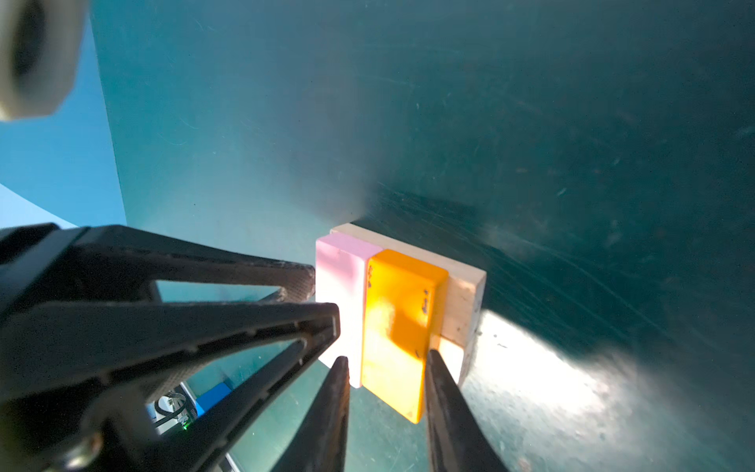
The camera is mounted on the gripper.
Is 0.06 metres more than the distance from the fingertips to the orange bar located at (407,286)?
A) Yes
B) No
A)

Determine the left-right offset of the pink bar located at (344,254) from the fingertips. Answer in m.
Left 0.013 metres.

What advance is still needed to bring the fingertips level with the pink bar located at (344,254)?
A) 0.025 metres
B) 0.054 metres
A)

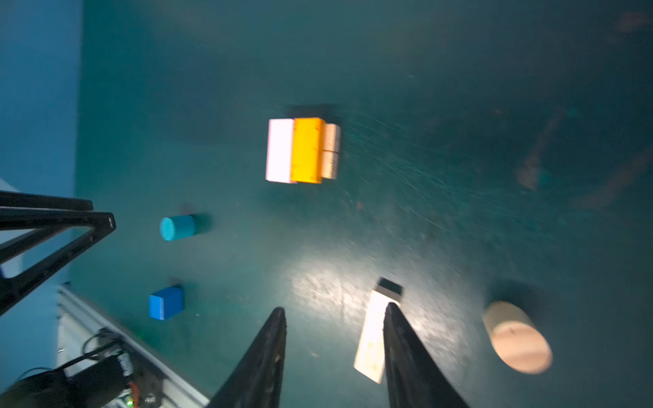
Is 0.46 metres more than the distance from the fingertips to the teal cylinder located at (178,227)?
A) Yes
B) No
A)

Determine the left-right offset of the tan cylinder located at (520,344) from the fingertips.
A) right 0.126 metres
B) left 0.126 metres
A)

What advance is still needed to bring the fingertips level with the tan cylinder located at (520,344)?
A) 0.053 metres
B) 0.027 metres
B)

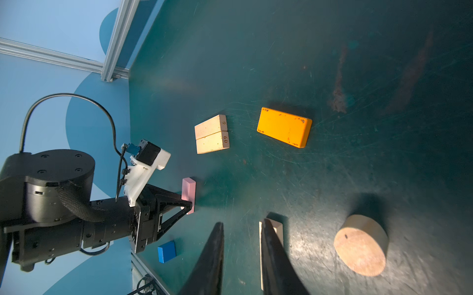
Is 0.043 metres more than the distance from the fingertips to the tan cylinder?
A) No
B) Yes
A)

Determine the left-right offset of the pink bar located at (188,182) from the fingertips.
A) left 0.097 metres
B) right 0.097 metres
A)

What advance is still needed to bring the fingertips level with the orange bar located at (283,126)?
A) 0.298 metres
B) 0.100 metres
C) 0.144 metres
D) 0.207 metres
B)

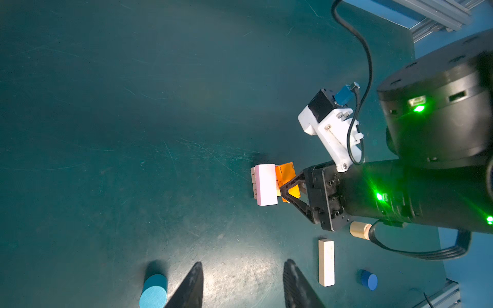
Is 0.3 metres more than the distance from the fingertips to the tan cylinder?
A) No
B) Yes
A)

